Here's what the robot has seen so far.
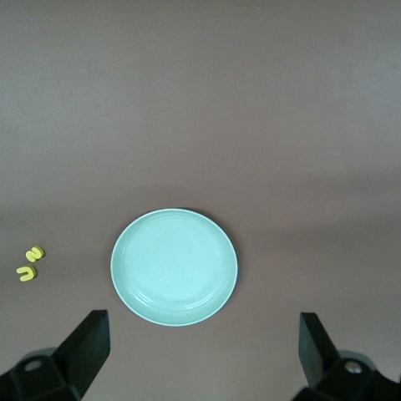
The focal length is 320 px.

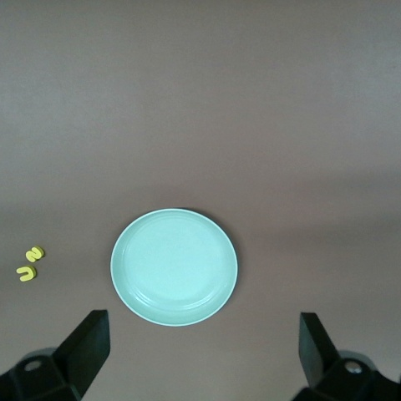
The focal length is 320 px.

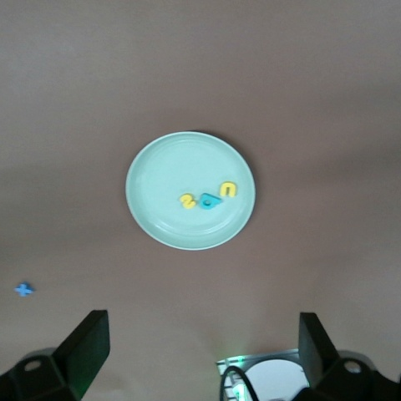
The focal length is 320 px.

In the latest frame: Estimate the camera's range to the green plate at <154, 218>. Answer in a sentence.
The camera is 53.9 centimeters from the green plate at <154, 218>.
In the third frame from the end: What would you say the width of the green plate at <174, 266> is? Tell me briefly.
20.1 centimeters
